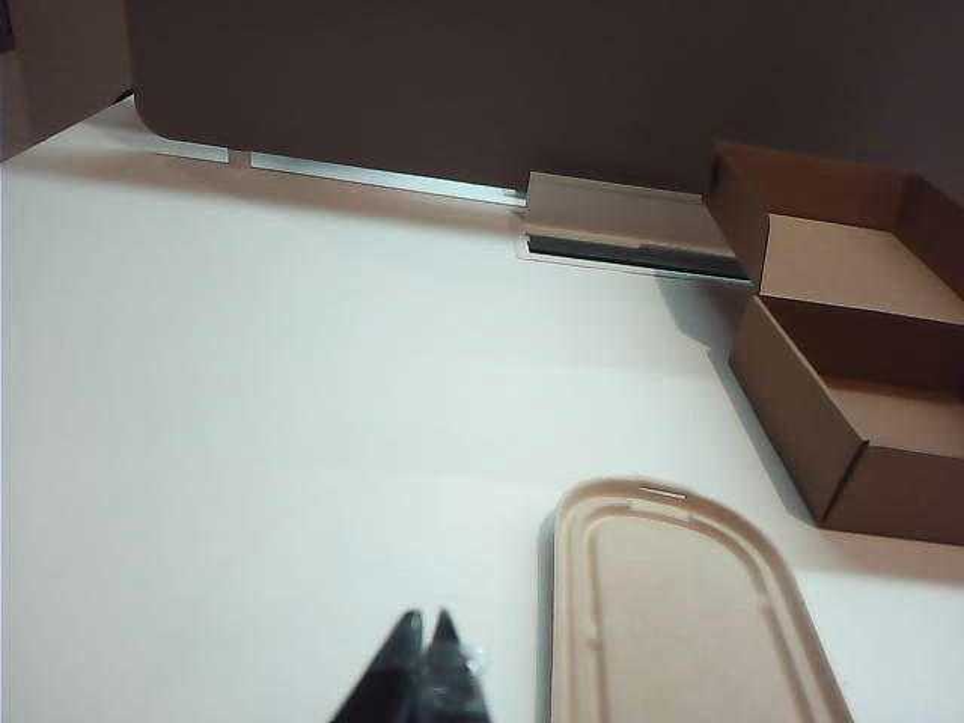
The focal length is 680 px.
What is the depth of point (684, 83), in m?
0.71
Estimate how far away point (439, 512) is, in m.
0.36
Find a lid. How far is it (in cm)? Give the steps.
Position in the image: (678, 610)
Edge pixels: (550, 600), (803, 600)
Size in pixels = 803 − 550 = 253 px
Real size ≈ 12.9 cm
Depth = focal length × real size ÷ size in pixels = 680 × 12.9 ÷ 253 = 34.7 cm
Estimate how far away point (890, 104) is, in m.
0.72
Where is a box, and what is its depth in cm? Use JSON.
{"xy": [851, 378], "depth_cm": 55.6}
